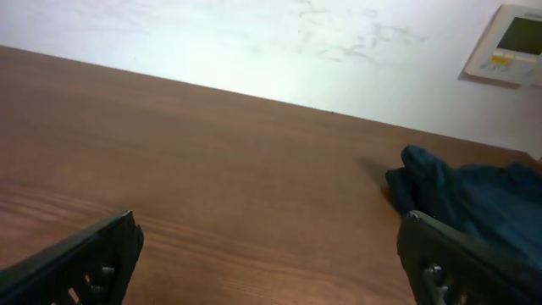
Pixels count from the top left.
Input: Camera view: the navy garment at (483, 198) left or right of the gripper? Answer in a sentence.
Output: To line up with the navy garment at (483, 198), the gripper must shift right.
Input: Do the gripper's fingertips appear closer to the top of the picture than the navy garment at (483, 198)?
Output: No.
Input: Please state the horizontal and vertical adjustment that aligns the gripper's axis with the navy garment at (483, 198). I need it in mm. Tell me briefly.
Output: It's 230 mm to the right and 97 mm down.
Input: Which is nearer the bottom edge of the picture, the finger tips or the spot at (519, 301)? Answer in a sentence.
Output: The spot at (519, 301) is closer to the bottom edge than the finger tips.
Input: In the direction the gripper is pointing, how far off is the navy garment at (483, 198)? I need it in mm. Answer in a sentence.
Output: Depth-wise, along the approach, the navy garment at (483, 198) lies in front of the fingers by 176 mm.
